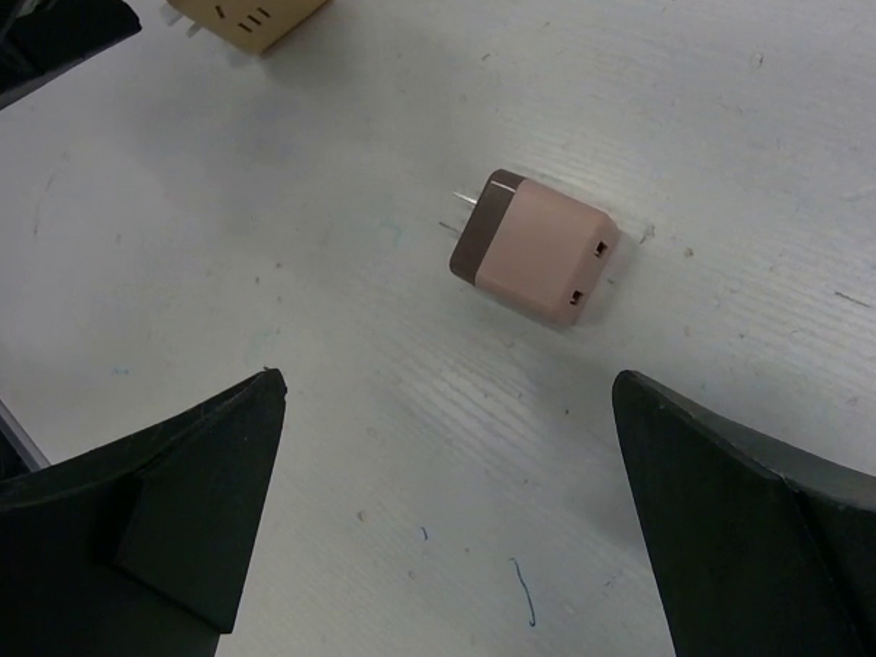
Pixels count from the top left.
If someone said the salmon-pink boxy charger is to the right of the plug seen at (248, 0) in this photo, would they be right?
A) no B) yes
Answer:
B)
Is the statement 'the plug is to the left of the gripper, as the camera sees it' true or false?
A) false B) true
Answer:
B)
